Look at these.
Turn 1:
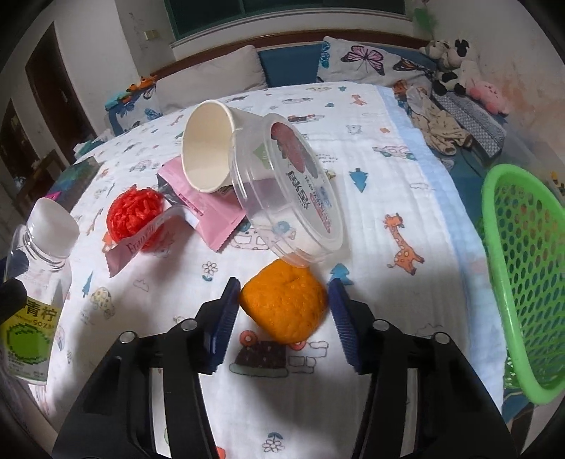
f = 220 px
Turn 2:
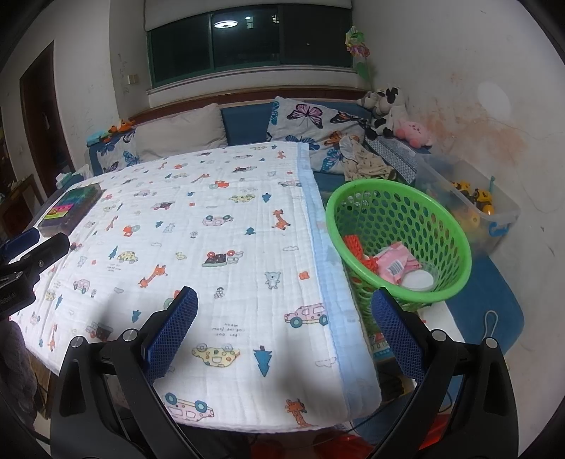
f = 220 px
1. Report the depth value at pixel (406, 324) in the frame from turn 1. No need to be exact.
4 inches.
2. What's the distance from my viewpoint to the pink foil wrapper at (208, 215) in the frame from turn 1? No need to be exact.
7 inches.
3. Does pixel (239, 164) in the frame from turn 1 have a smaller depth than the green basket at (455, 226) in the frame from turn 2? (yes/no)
Yes.
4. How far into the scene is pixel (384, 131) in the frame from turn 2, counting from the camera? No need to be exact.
43 inches.
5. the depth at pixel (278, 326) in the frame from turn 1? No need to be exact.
4 inches.
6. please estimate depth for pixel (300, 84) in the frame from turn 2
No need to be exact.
66 inches.
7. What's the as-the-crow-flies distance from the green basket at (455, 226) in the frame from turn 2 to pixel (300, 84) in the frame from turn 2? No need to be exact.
75 inches.
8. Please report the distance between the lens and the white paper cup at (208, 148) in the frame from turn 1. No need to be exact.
6 inches.
